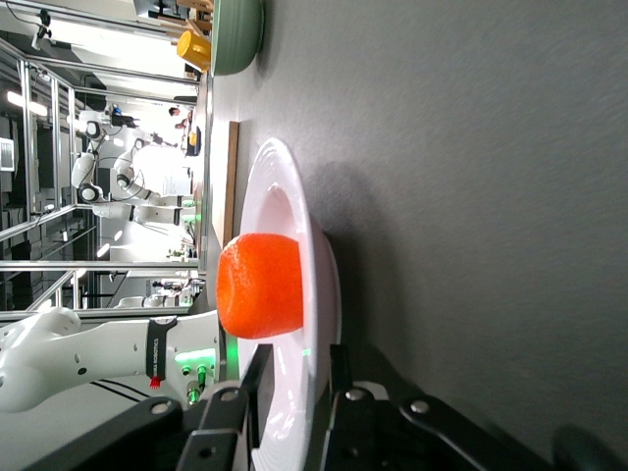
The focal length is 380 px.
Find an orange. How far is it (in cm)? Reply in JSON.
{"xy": [258, 284], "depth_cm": 20.6}
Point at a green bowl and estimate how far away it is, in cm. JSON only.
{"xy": [238, 19], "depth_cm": 44.0}
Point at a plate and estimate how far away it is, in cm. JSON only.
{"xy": [276, 206], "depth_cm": 27.6}
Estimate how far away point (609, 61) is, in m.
0.08
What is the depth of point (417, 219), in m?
0.15
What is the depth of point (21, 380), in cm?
60.3
